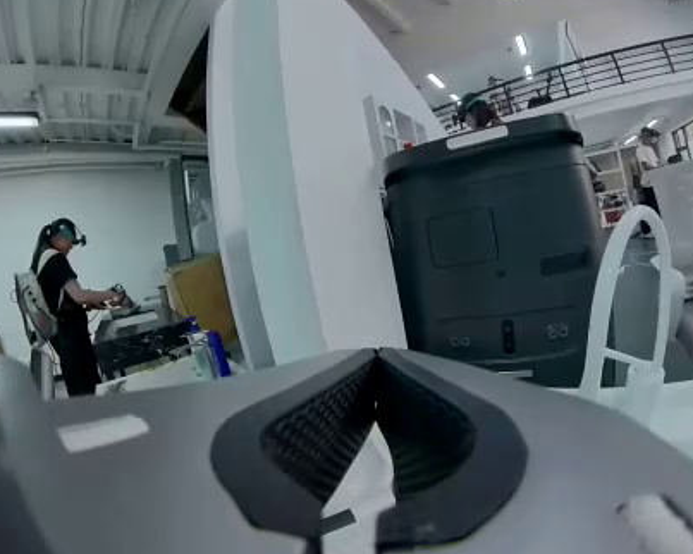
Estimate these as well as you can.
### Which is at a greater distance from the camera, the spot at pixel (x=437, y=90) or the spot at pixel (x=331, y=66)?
The spot at pixel (x=437, y=90)

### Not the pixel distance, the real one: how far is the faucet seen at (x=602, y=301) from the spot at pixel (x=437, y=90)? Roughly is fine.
Approx. 287 inches

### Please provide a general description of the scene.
The photo shows a bright indoor workspace with white walls, an exposed ceiling and a railed upper level. A person wearing dark clothing, headgear and a backpack-like device works at a surface on the left, while a large dark grey case-like object stands to the right of a white partition. Gripper jaws are visible in the foreground, with a curved white fixture on the right and other people in the background.

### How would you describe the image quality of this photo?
Somewhat soft, with wide-angle distortion.

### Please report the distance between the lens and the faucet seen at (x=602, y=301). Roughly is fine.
Approx. 6 inches

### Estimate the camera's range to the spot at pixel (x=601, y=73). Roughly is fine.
Approx. 95 inches

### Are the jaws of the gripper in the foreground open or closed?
Closed, with the tips touching.

